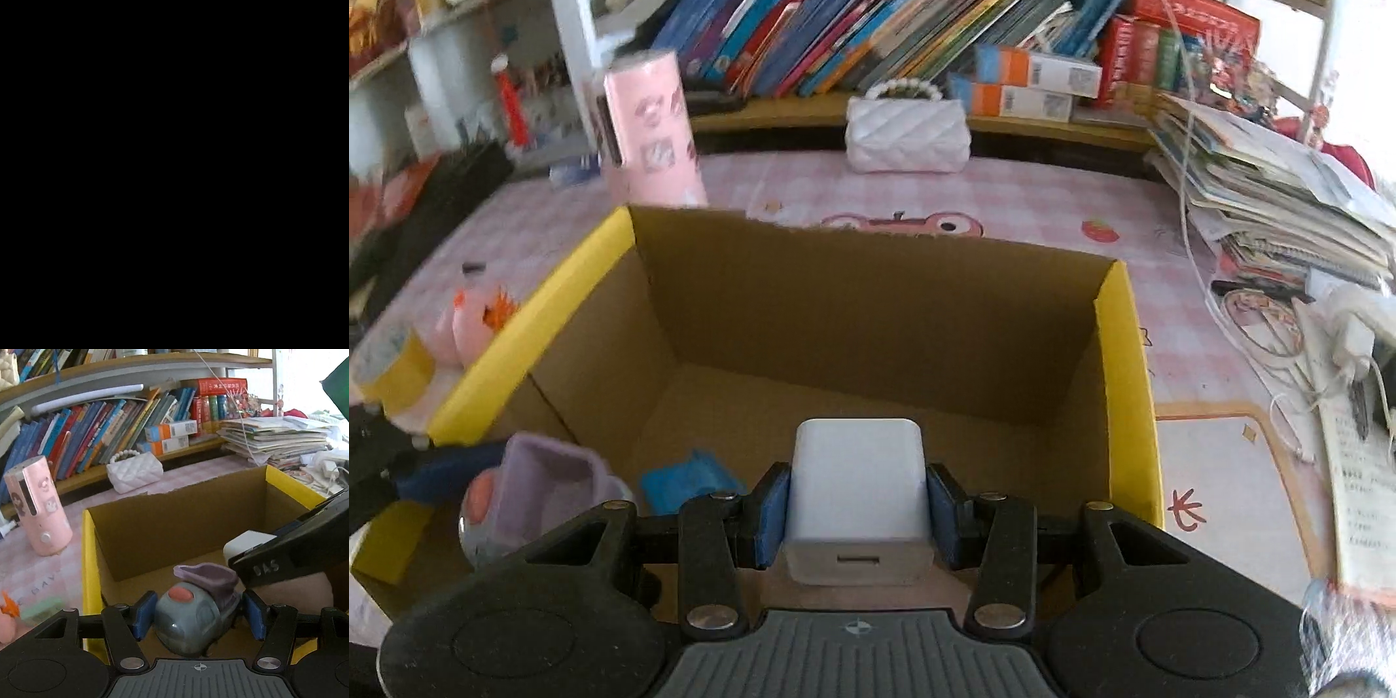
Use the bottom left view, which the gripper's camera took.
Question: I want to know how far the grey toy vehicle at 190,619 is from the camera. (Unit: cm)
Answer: Its depth is about 10.7 cm.

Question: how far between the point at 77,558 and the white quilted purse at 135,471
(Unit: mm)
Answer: I'd say 257 mm.

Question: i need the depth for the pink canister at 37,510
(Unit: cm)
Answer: 34.0 cm or so.

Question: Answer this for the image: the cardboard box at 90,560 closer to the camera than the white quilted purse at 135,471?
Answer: yes

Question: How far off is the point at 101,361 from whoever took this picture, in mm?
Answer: 453 mm.

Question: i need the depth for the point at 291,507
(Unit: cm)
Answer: Looks like 26.0 cm.

